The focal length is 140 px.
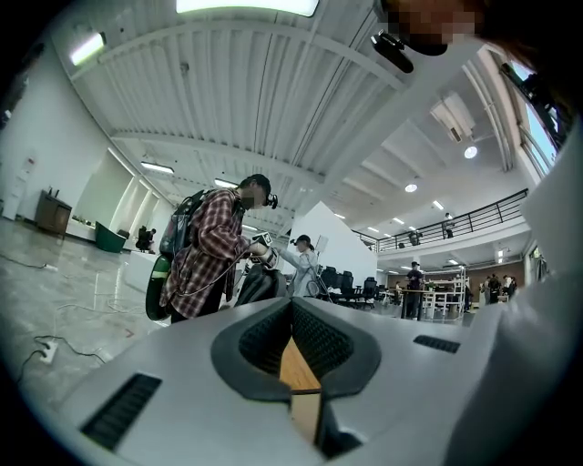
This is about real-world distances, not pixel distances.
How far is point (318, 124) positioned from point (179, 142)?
8.342 feet

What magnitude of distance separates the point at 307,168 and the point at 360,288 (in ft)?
13.00

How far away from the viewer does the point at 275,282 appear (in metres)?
0.60

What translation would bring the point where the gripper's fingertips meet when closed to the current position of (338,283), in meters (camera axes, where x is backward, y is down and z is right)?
(-3.588, 1.426, 1.323)

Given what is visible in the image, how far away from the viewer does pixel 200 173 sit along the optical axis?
120.81 inches

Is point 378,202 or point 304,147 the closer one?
point 304,147

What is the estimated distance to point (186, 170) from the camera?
297.6 cm

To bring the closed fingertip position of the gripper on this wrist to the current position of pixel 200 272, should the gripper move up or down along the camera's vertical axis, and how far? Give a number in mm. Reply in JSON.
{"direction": "down", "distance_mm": 123}

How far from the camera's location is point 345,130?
167.7 centimetres

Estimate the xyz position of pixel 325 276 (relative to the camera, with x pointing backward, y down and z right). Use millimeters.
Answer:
(-3647, 1225, 931)

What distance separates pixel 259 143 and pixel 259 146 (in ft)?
0.19

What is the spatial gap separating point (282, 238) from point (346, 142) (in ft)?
12.40

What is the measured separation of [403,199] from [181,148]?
556.0cm

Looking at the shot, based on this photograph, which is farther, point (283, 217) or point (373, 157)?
point (283, 217)

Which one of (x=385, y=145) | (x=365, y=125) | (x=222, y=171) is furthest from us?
(x=222, y=171)

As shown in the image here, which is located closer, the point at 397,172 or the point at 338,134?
the point at 338,134

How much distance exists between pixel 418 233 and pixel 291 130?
5511 mm

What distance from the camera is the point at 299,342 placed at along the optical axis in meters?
0.09

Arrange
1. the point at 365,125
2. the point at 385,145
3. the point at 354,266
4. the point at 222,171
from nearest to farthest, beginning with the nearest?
the point at 365,125 → the point at 385,145 → the point at 222,171 → the point at 354,266

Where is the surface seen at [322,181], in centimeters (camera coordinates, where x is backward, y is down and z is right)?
(-261.8, -101.1, 59.9)

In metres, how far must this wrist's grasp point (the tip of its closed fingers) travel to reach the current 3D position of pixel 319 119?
2.25

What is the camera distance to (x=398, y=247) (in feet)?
15.24

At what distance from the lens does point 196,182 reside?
3.50 metres

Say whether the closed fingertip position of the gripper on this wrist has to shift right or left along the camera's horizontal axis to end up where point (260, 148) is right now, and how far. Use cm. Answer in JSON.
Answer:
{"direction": "left", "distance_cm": 58.8}

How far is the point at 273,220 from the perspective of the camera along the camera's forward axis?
15.710ft

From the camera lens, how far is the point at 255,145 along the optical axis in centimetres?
217.0

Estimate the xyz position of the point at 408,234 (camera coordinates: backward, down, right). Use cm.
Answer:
(-439.0, 8.9, 450.4)
